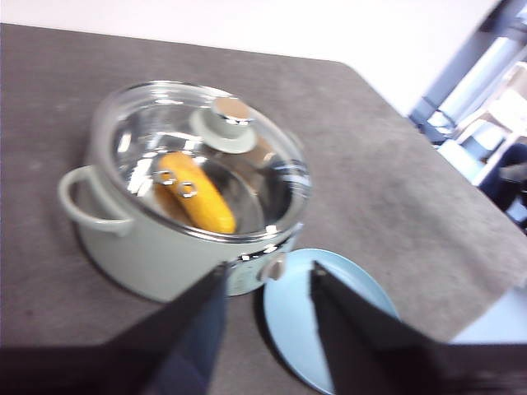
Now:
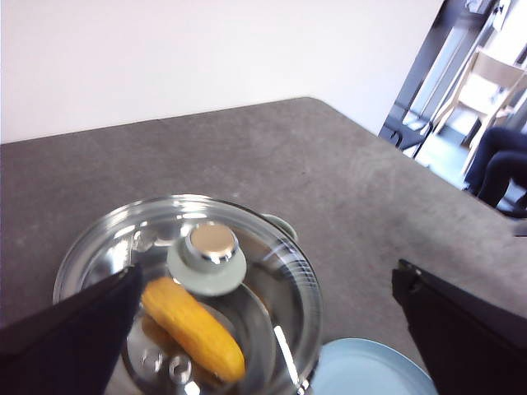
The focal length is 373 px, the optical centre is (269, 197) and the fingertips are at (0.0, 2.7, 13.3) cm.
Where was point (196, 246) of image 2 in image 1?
[218, 109]
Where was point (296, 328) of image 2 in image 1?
[283, 207]
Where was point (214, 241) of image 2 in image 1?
[234, 110]
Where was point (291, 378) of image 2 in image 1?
[270, 229]
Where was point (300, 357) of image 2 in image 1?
[282, 221]
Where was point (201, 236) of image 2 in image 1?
[224, 103]
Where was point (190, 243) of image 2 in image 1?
[214, 105]
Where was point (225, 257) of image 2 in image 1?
[240, 121]
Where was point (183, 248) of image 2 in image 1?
[207, 113]
